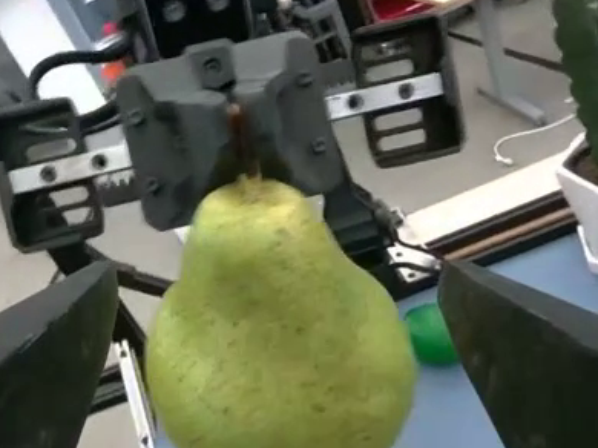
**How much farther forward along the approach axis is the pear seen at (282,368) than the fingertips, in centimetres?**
0.6

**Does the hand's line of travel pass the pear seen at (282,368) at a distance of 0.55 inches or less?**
No

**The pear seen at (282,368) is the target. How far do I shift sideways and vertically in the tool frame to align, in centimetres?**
0.3 to the right and 2.9 down

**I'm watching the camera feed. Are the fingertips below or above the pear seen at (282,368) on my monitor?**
Above

